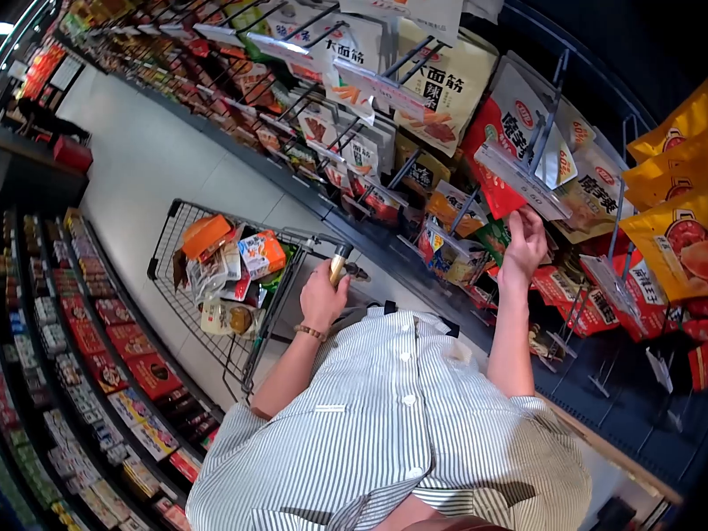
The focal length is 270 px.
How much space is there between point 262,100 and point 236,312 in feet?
2.571

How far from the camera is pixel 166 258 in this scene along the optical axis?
3.202 feet

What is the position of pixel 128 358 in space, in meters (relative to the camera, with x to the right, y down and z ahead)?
(-1.436, 0.604, 1.219)

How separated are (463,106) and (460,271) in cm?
68.8

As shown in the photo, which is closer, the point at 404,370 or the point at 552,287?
the point at 404,370

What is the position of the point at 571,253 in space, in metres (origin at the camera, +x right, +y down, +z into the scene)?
(0.554, -0.030, 0.524)

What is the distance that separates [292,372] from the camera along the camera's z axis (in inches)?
18.07

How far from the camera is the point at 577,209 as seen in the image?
0.356 m

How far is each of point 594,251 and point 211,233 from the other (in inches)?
44.58

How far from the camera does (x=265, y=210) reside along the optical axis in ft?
5.239

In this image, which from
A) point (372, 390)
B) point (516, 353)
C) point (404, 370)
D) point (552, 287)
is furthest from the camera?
point (552, 287)

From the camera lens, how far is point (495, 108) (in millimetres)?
324

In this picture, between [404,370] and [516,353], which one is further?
[516,353]

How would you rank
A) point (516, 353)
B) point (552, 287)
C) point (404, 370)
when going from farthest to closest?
point (552, 287) > point (516, 353) > point (404, 370)

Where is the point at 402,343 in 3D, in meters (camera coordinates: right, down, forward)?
(0.072, 0.115, 0.386)

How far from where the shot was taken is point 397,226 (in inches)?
51.53

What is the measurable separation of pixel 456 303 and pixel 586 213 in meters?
1.015

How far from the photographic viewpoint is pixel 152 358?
139.0cm

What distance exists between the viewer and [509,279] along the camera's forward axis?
38.0 centimetres

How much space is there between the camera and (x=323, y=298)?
0.515 meters

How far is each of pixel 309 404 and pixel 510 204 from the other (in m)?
0.440

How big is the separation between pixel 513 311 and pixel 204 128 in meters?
2.126
